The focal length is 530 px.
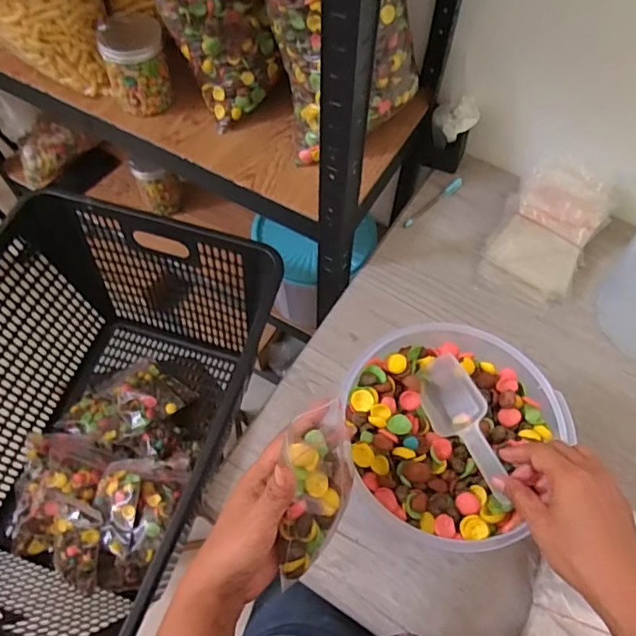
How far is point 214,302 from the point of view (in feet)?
2.997

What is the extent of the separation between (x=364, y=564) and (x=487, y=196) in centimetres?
56.6

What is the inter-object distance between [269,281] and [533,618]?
0.515m

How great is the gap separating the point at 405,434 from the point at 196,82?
606 mm

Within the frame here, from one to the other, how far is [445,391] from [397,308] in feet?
0.757

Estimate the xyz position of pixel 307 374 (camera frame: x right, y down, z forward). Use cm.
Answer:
(-1.4, 7.5, 70.9)

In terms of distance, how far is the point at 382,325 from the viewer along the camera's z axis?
74.3 centimetres

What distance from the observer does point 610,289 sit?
2.453 feet

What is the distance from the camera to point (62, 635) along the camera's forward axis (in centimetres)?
58.6

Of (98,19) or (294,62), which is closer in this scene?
(294,62)

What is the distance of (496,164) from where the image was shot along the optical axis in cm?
86.4

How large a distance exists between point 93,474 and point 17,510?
5.72 inches

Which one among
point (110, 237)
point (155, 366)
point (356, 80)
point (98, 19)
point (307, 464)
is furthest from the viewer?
point (155, 366)

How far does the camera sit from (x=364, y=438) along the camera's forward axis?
1.594 ft

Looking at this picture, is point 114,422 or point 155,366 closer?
point 114,422

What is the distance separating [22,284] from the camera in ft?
2.724

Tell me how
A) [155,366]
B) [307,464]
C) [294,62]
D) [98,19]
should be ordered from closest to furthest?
[307,464] → [294,62] → [98,19] → [155,366]

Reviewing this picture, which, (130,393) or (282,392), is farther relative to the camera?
(130,393)

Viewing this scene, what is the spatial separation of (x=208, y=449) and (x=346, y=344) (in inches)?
9.09

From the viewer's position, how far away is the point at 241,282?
83.8 cm

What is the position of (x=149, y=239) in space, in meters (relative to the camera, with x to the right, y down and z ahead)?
(-0.263, -0.122, 0.827)

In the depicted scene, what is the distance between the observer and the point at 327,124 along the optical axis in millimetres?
565

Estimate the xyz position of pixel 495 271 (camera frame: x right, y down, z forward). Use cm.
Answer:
(25.0, -6.6, 76.5)
